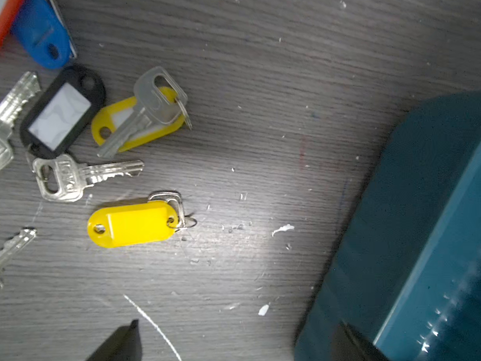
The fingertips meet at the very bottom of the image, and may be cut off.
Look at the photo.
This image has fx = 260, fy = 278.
To grab the bare silver key @ (75, 175), do I steer left or right?
1: right
2: left
2
how much further forward from the gripper tips to the yellow-tagged key @ (112, 116)
1: 5.2 centimeters
2: 10.5 centimeters
3: 7.4 centimeters
3
The black-tagged key @ (70, 103) — how far ahead of the fingertips along the approach axis?
1: 3.6 centimeters
2: 6.9 centimeters
2
what's the in-plane offset to the yellow-tagged key @ (112, 116) from the tool tip's line
1: left by 5.9 centimeters and up by 6.0 centimeters
2: right by 5.9 centimeters and down by 6.0 centimeters
3: left by 5.9 centimeters and down by 6.0 centimeters
4: right by 5.9 centimeters and up by 6.0 centimeters
1
Self-check: in my camera frame, up or down to aim at the black-tagged key @ (70, 103)?
1: up
2: down
1
